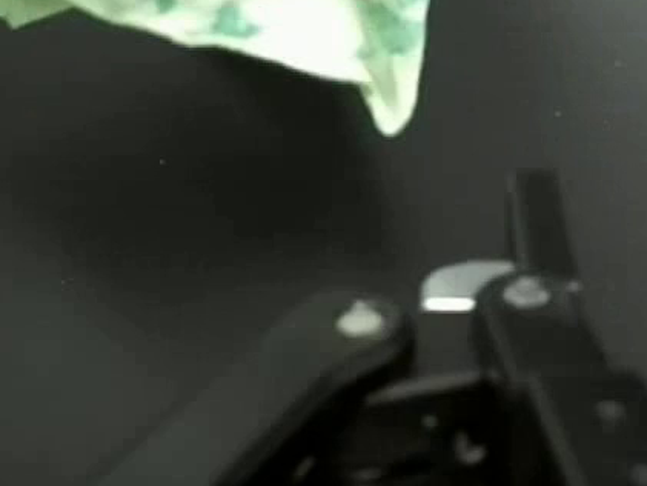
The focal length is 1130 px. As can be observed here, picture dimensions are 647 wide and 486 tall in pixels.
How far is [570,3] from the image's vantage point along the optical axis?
283mm

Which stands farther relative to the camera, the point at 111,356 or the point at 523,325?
the point at 111,356

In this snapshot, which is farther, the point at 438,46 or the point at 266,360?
the point at 438,46

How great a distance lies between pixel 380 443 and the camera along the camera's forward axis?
11.9 cm

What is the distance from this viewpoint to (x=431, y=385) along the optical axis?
0.120 metres

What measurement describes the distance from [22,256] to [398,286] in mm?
103

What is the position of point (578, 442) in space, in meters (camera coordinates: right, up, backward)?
(0.021, -0.017, -0.094)

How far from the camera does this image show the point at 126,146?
311mm

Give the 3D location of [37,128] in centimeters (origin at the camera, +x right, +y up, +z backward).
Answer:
(-7.7, 3.2, -31.8)

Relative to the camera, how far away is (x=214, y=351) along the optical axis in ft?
0.996

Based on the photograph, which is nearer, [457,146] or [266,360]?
[266,360]

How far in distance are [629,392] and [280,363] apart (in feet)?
0.114

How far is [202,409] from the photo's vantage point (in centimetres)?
10.9

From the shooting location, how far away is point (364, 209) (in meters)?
0.295

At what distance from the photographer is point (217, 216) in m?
0.304

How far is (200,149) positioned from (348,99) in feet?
0.139

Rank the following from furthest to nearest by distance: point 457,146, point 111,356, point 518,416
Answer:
point 111,356, point 457,146, point 518,416

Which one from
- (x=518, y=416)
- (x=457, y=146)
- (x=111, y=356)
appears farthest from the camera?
(x=111, y=356)

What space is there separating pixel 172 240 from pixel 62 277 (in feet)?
0.105

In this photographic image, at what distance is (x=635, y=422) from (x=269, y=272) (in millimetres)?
208

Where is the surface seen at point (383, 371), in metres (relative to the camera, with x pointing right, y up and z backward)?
(0.006, -0.013, -0.116)

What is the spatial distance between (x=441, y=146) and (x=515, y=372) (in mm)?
186

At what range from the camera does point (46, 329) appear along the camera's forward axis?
0.315 metres
